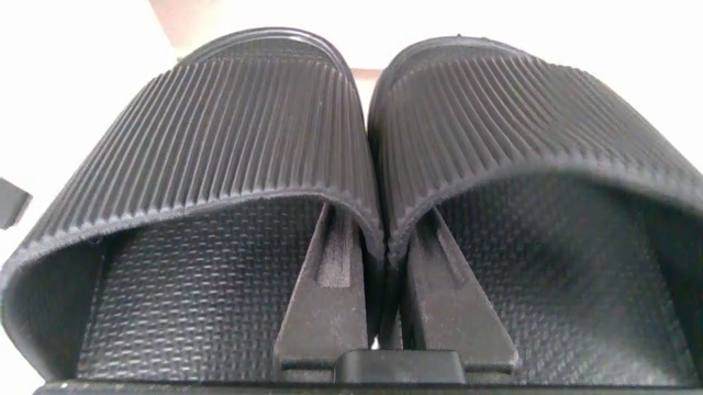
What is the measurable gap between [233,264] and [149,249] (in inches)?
1.22

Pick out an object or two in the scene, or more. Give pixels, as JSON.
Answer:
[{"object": "black slippers", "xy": [254, 154]}]

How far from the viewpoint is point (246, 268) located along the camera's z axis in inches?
5.40

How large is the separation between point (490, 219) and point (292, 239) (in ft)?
0.267

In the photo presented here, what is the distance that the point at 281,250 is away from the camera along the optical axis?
0.141 m

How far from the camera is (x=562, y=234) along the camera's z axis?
0.147m

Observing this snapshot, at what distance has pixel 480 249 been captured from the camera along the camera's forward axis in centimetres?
14.3

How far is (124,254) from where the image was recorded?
129 mm

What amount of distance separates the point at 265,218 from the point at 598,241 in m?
0.136

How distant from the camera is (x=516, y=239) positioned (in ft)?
0.480

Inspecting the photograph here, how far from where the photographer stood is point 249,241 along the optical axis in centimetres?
14.3

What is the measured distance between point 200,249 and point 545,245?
13.8 centimetres

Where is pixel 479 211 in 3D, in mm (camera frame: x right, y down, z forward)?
(54, 6, 148)

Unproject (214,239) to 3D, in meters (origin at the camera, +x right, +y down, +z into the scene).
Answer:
(-0.054, 0.017, 0.143)

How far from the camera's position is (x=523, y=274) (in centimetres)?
14.0
